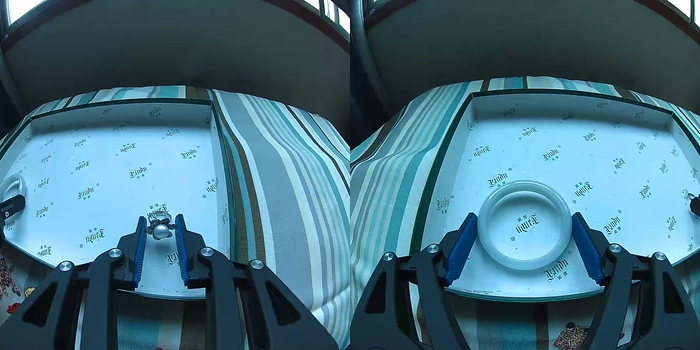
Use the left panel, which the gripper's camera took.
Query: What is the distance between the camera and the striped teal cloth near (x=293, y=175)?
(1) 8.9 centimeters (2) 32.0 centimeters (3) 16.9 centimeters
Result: (3) 16.9 centimeters
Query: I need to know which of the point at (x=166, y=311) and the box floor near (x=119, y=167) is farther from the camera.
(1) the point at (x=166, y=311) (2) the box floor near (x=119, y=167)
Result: (2) the box floor near (x=119, y=167)
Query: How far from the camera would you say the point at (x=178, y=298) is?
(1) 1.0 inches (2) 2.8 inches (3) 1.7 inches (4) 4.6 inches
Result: (2) 2.8 inches
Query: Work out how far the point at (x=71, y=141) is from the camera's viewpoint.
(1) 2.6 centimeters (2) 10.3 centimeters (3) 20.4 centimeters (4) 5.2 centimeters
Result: (3) 20.4 centimeters
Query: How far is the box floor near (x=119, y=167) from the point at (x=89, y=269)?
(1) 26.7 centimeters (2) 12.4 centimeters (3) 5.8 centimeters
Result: (2) 12.4 centimeters
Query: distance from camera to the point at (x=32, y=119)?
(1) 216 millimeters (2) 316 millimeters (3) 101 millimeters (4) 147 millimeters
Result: (1) 216 millimeters
